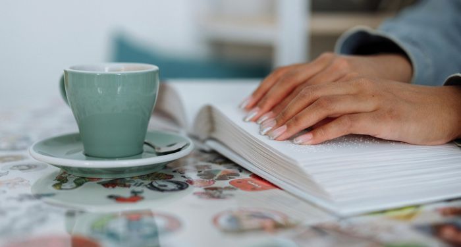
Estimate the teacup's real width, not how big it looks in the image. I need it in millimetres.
78
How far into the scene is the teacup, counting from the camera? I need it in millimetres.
649
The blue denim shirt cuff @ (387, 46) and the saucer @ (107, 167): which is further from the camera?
blue denim shirt cuff
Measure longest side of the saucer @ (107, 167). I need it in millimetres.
126
